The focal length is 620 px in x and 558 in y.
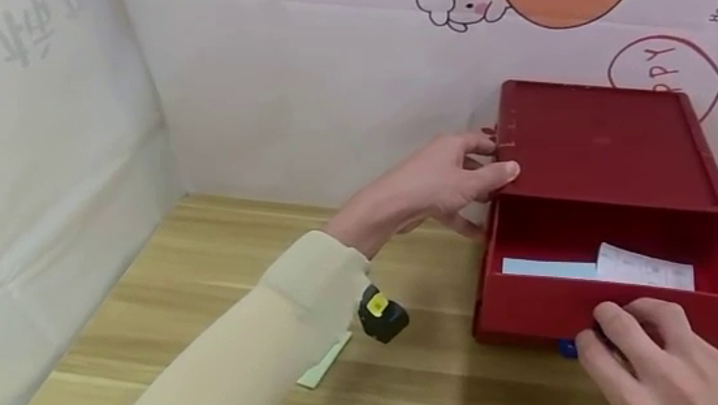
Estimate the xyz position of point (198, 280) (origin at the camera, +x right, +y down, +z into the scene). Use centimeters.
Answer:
(-17.8, 9.7, 70.8)

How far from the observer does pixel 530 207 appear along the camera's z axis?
477 mm

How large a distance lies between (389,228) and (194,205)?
454mm

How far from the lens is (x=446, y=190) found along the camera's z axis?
432 mm

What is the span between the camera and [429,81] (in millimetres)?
638

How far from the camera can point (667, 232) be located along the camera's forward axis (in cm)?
47.7

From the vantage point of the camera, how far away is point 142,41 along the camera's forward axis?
2.205 feet

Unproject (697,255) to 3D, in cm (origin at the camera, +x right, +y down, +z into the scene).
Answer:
(27.5, 4.8, 48.2)

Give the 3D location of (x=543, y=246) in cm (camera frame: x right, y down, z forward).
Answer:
(15.2, 4.1, 49.8)

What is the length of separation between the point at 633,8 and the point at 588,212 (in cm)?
22.6

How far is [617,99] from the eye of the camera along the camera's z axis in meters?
0.592

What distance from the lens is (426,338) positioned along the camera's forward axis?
2.059 feet

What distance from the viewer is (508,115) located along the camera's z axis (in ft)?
1.872

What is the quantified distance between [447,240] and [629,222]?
30.6 cm

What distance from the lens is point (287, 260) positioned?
1.337ft
